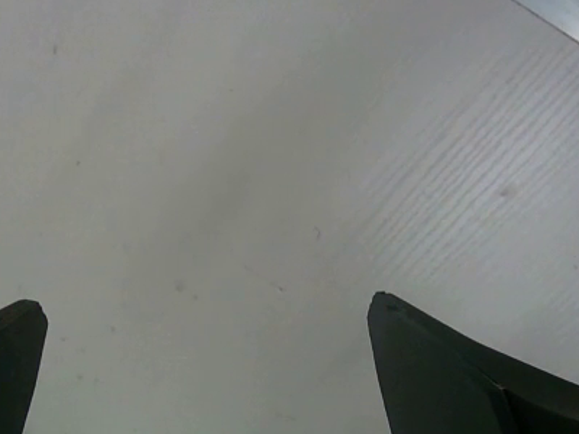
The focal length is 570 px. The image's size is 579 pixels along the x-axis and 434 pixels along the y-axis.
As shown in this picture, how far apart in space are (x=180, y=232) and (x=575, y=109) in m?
0.21

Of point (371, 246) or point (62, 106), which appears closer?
point (371, 246)

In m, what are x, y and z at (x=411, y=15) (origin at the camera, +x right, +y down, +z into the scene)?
(0.059, -0.099, 0.291)

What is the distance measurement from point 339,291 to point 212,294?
3.06 inches

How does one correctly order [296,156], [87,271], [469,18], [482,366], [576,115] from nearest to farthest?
[482,366]
[576,115]
[469,18]
[296,156]
[87,271]

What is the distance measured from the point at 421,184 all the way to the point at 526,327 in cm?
7.9

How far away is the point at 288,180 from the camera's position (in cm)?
31.3

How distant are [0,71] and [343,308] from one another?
12.87 inches

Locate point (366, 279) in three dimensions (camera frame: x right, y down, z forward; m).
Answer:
(0.038, 0.032, 0.290)

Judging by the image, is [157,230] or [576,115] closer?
[576,115]

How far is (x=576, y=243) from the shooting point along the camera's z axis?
0.833ft

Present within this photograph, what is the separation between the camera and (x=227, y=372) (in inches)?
12.59

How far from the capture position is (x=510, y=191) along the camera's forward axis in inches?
10.48

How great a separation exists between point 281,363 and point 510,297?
0.12 m

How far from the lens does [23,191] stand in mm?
404

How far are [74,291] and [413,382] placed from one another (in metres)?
0.31

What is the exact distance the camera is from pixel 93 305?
366mm

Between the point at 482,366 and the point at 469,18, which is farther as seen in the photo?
the point at 469,18

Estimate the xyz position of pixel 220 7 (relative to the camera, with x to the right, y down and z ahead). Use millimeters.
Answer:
(-41, -124, 340)

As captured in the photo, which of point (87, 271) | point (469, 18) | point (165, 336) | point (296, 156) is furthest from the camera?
point (87, 271)

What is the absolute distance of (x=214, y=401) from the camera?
0.32 meters

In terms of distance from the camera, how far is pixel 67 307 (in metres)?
0.38

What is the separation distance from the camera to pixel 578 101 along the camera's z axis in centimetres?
25.8
